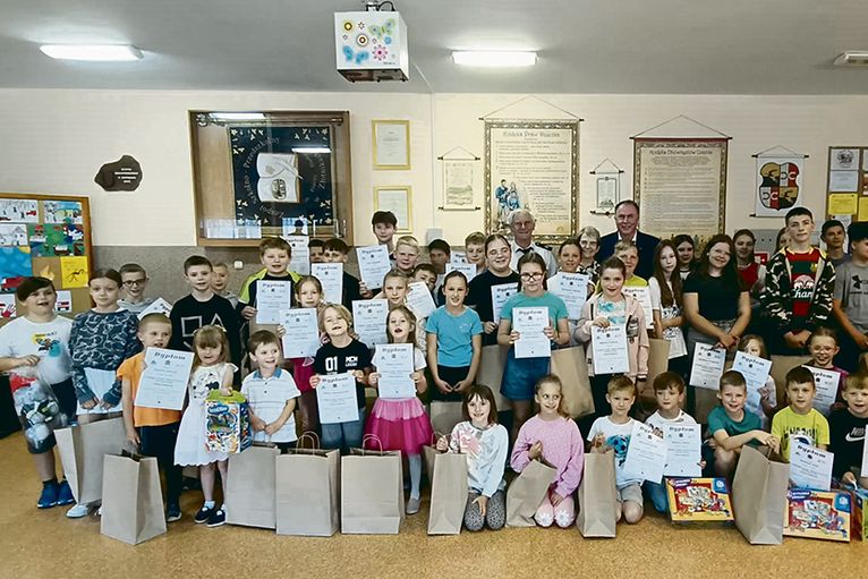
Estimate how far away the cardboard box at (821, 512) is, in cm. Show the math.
Opposite edges: (785, 515), (851, 515)
Real size ≈ 31.3 cm
Apparent size = 851 − 785 = 66 px
Focal length ≈ 570 px
Distance from the camera = focal length × real size ÷ apparent size = 570 × 31.3 ÷ 66 = 270.3 cm
